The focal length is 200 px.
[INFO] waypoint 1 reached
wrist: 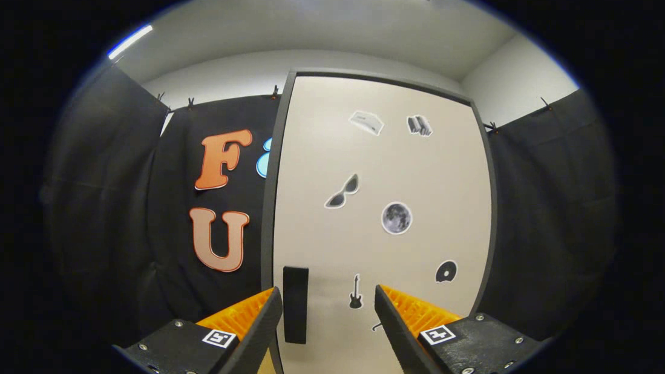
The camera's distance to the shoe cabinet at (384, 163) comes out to 24.8 cm.
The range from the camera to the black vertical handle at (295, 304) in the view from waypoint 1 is 20.0 cm.
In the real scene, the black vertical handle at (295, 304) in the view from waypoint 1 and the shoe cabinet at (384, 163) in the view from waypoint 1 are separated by 23.4 cm, point to point.
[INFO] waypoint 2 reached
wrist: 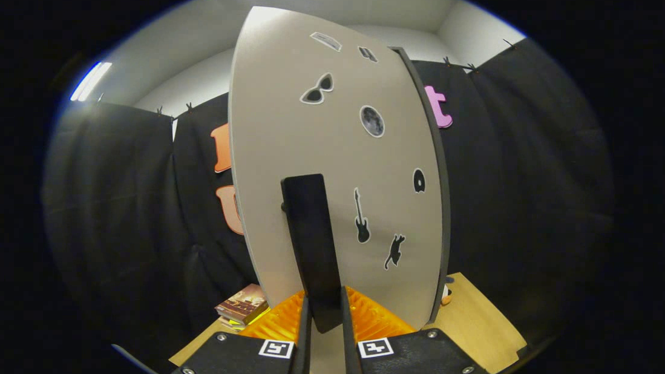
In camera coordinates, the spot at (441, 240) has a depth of 33.0 cm.
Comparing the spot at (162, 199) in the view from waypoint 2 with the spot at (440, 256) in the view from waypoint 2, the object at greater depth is the spot at (162, 199) in the view from waypoint 2.
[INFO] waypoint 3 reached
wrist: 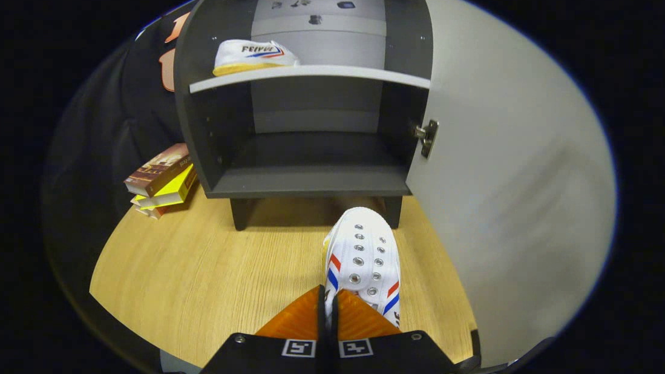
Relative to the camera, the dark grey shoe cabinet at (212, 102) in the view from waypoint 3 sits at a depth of 24.7 cm.
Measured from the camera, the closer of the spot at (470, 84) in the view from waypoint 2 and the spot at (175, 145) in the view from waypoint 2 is the spot at (470, 84) in the view from waypoint 2.
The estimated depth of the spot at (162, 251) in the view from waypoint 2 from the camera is 76.0 cm.
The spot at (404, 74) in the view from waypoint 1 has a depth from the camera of 157.0 cm.
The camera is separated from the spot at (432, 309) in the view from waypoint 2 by 34.3 cm.
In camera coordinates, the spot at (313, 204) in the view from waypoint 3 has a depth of 43.1 cm.
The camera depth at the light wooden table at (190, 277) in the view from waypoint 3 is 26.3 cm.
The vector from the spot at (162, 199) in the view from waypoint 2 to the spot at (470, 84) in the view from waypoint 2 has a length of 195.2 cm.
